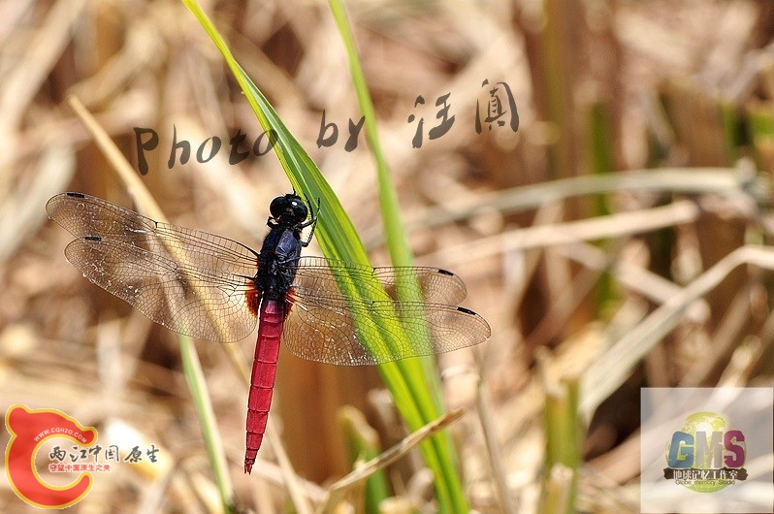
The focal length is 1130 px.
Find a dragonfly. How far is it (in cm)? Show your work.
Position in the image: (267, 293)
Edge pixels: (49, 215), (484, 339)
Size in the image = sqrt((484 - 49)^2 + (339 - 215)^2) = 452 px
Actual size ≈ 7.2 cm
Depth = focal length * actual size / size in the image = 1130 * 7.2 / 452 = 18.0 cm
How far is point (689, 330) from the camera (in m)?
0.258
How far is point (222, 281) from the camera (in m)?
0.182
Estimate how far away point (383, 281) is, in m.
0.172
